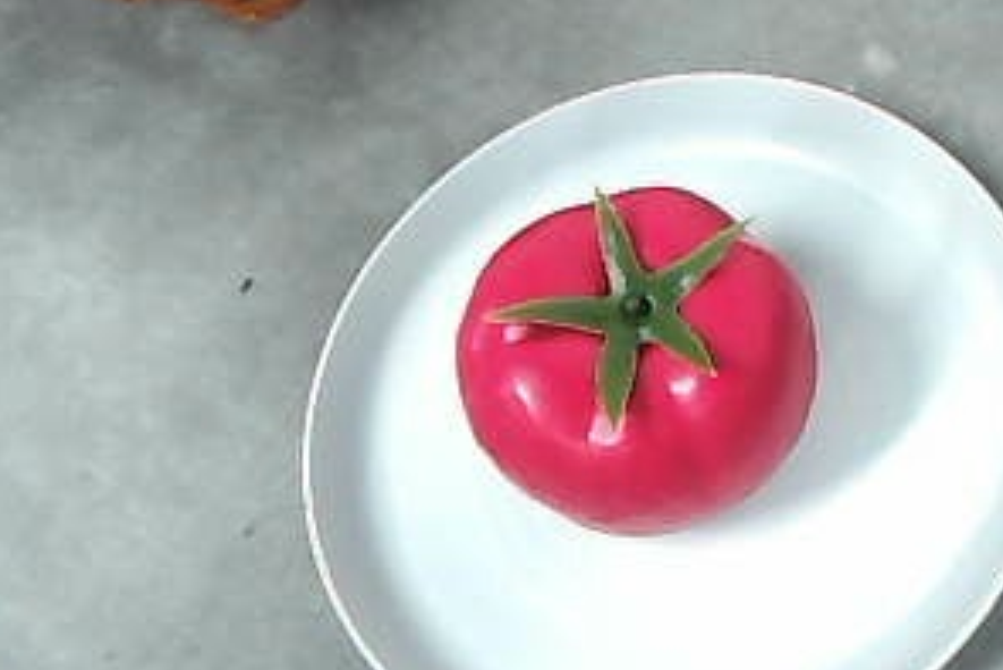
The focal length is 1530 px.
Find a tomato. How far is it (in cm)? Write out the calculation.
Position in the image: (634, 341)
Opposite edges: (514, 237), (759, 482)
Size in the image = √((759 - 514)² + (482 - 237)²) = 346 px
Physical size ≈ 7.8 cm
Distance from the camera = focal length · physical size / size in the image = 1530 · 7.8 / 346 = 34.5 cm
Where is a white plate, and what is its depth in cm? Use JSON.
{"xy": [712, 651], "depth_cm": 35.6}
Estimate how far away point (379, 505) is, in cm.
39.8
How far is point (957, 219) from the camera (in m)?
0.368
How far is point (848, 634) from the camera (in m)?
0.347
